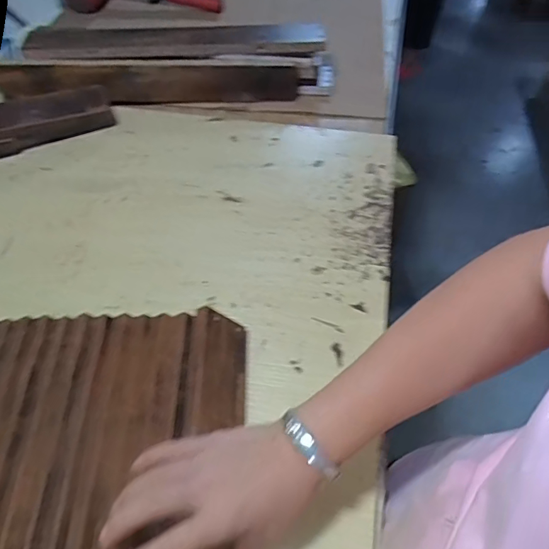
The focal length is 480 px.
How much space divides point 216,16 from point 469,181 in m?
1.473

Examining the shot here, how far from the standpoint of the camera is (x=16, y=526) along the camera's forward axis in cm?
37.2

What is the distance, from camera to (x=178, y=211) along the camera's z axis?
636 millimetres

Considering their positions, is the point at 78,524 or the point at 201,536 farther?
the point at 78,524

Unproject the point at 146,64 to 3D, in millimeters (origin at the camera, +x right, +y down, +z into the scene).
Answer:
(-198, -325, 744)

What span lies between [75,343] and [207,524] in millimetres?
217

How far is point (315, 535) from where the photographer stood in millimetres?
414

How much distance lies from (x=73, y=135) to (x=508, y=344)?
661 millimetres

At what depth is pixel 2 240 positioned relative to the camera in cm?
60.9

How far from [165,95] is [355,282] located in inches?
17.91

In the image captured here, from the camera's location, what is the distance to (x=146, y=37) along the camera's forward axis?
0.744 meters

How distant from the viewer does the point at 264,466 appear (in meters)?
0.356

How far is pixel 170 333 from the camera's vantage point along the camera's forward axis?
1.527 feet

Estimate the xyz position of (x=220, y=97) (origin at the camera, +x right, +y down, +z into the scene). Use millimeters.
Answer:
(-89, -288, 785)

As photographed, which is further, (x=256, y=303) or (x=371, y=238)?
(x=371, y=238)

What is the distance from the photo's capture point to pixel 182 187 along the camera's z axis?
66.5cm

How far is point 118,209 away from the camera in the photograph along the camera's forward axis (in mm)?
635

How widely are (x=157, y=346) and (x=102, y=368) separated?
5.3 centimetres

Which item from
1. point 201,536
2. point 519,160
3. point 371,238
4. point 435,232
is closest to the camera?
point 201,536

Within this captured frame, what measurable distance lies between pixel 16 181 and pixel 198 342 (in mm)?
399

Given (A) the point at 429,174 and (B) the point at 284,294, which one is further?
(A) the point at 429,174

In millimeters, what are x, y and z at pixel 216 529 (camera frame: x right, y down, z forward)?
(-40, 179, 336)

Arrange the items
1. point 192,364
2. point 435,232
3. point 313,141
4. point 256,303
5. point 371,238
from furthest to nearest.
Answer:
1. point 435,232
2. point 313,141
3. point 371,238
4. point 256,303
5. point 192,364
